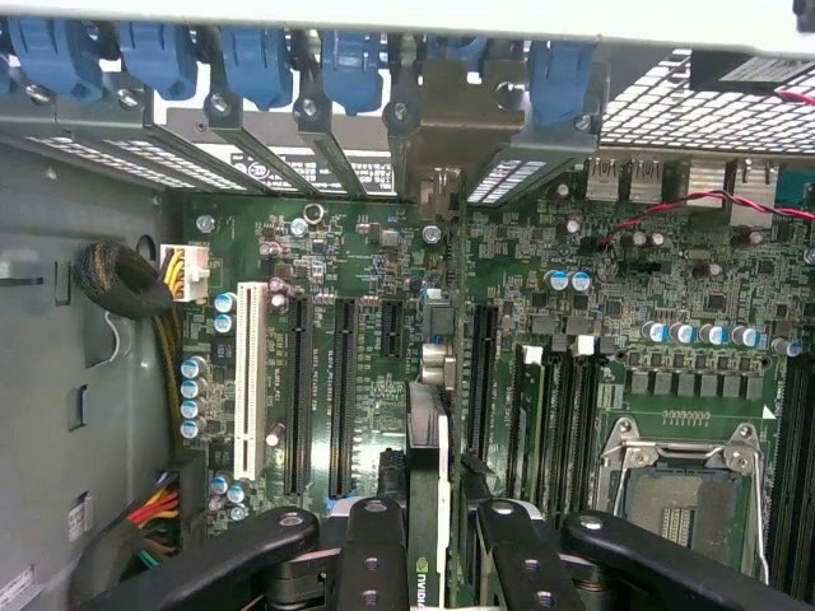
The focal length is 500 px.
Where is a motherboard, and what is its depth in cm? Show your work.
Pixel: (609, 374)
Edges: (183, 337), (800, 386)
Span in the image = √((800 - 183)² + (386 - 337)²) = 619 px
Real span ≈ 27.8 cm
Depth = focal length · real span / span in the image = 500 · 27.8 / 619 = 22.5 cm
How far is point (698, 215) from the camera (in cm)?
21.4
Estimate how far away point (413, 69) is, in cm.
10.9
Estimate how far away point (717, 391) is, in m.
0.224
